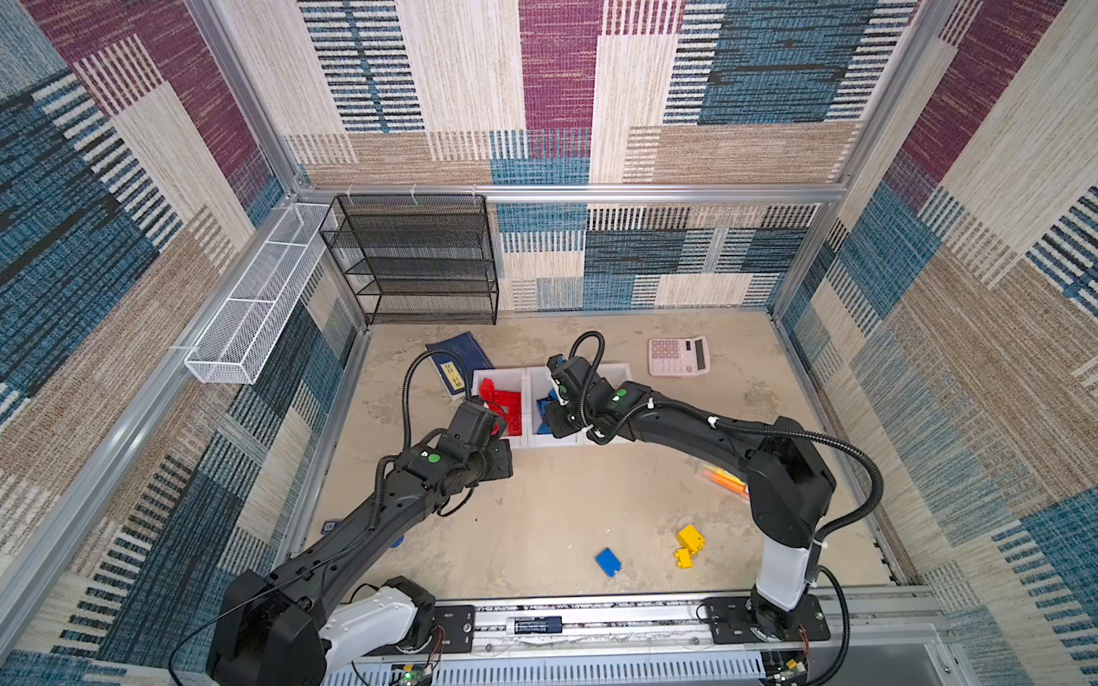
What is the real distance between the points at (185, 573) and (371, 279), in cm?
71.1
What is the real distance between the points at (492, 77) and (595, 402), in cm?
61.4
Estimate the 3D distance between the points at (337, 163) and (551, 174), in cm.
45.0
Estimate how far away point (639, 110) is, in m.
0.844
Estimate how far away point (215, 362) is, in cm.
69.0
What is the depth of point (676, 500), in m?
0.895
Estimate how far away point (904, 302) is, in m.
0.815
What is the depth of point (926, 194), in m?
0.758
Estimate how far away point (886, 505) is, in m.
0.883
